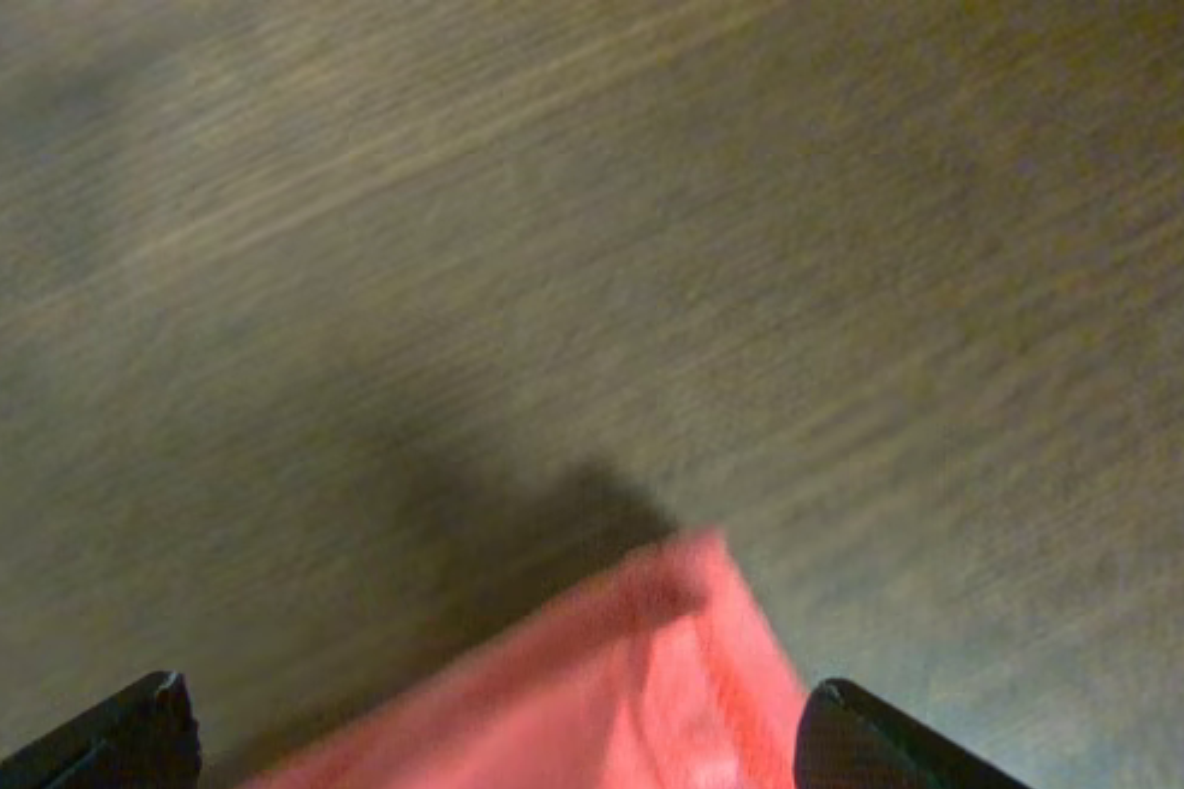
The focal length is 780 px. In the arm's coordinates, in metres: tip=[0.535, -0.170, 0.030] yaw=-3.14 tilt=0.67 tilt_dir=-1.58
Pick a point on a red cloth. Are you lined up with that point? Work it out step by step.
Red cloth: pixel (590, 746)
Going straight down, the gripper lands at: (493, 690)
Gap right in the picture ≈ 0.016 m
Gap up in the picture ≈ -0.009 m
Picture right, in the arm's axes = (cos(yaw), sin(yaw)) = (cos(-3.14), sin(-3.14)) = (-1.000, -0.002)
Picture up, in the arm's axes = (-sin(yaw), cos(yaw)) = (0.002, -1.000)
Move = gap right × picture right + gap up × picture up = 0.016 × (-1.000, -0.002) + (-0.009) × (0.002, -1.000) = (-0.016, 0.009) m
New position = tip + move = (0.535, -0.170) + (-0.016, 0.009) = (0.519, -0.161) m
Length of the move = √((-0.016)² + 0.009²) = 0.018 m
Lined up (within 0.02 m)? 0.018 < 0.02, so yes
